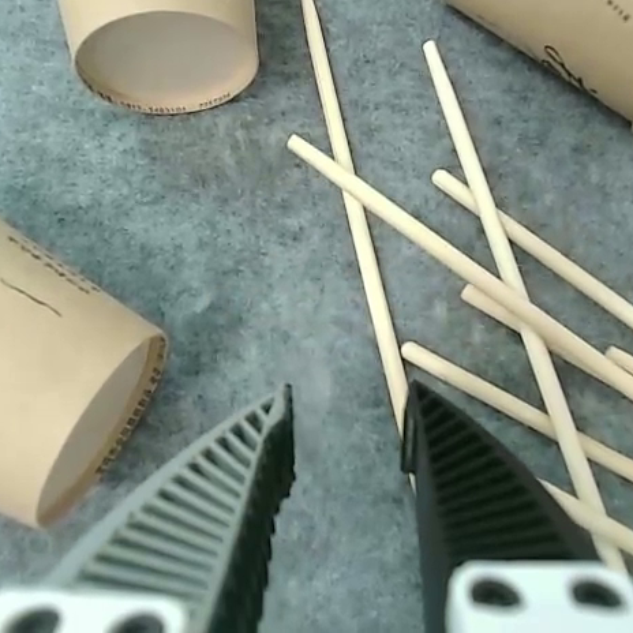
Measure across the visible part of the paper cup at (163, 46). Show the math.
Actual size: about 5.1 cm
Edge pixels: (70, 46), (257, 46)
Size in pixels = 257 - 70 = 187 px
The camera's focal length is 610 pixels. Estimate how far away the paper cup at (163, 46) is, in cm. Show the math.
Distance = focal length * actual size / size in pixels = 610 * 5.1 / 187 = 16.6 cm
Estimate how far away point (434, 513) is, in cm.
9.4
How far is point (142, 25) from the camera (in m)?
0.166
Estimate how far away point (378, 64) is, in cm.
21.1
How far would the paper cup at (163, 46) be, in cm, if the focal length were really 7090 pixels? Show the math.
Distance = focal length * actual size / size in pixels = 7090 * 5.1 / 187 = 193.4 cm
